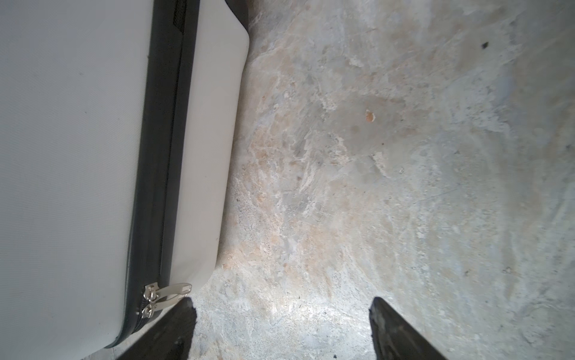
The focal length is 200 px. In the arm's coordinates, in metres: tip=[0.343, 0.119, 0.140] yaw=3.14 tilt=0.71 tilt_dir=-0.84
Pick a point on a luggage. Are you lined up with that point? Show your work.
Luggage: at (71, 156)
Spot straight below the gripper: (337, 251)
Gap right in the image ~ -0.103 m
Gap up in the image ~ 0.071 m
Image right, in the arm's axes = (cos(yaw), sin(yaw)) = (cos(3.14), sin(3.14)) = (-1.000, 0.002)
Image up, in the arm's axes = (-sin(yaw), cos(yaw)) = (-0.002, -1.000)
Move = gap right * image right + gap up * image up = -0.103 * (-1.000, 0.002) + 0.071 * (-0.002, -1.000) = (0.103, -0.071) m
Target = tip + move = (0.343, 0.119) + (0.103, -0.071) = (0.446, 0.048) m
Distance to move = sqrt(0.103**2 + (-0.071)**2) = 0.125 m
Lined up (within 0.02 m)? 0.125 >= 0.02, so no
